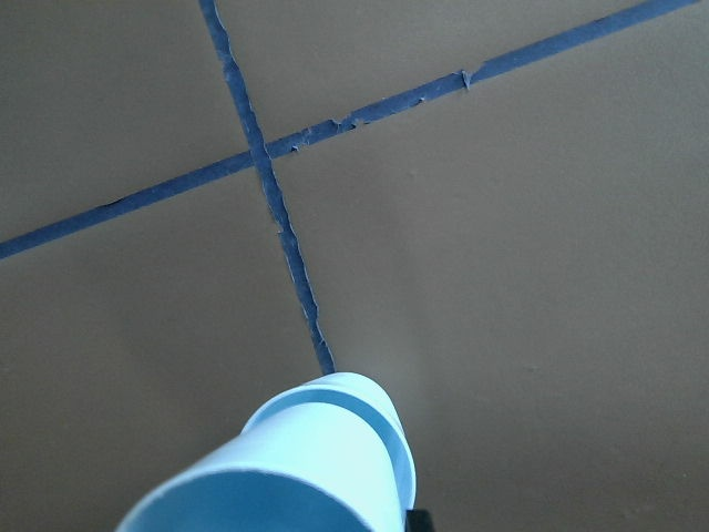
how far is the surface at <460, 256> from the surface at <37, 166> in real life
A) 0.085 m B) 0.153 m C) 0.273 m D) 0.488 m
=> C)
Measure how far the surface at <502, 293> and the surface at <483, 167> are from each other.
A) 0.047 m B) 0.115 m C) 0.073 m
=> C)
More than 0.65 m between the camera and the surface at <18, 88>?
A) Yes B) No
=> B)
